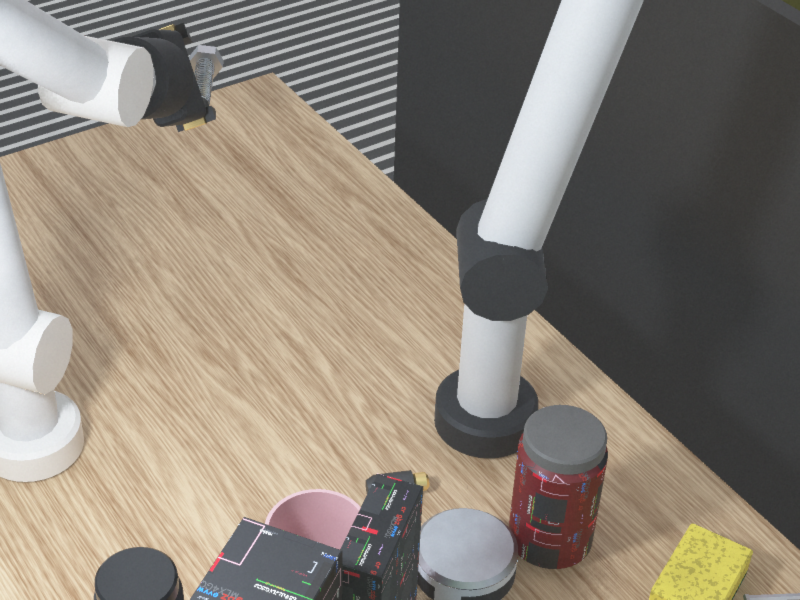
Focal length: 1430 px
How far does the jar at (558, 486) sit from the can at (466, 556)?
Answer: 0.3 ft
The bolt at (206, 69) or the jar at (558, 486): which one is farther away from the camera?
Answer: the bolt
Less than 3 ft from the camera: is that where the point at (718, 556) is?
Answer: no
With the can at (466, 556) as zero, what's the depth of the point at (703, 384)?
Answer: 1.4 ft
